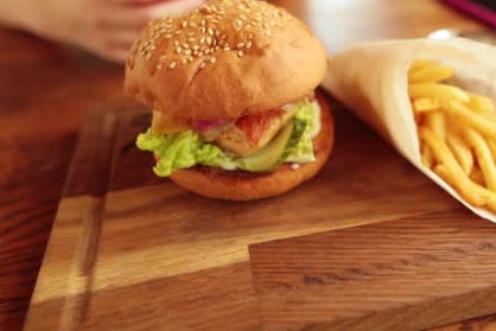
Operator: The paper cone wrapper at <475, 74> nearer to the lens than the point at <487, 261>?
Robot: nope
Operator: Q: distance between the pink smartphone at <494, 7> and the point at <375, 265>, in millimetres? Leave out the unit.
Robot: 357
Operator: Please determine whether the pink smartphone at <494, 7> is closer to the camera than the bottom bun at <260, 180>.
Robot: nope
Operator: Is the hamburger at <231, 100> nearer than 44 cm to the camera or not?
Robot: yep
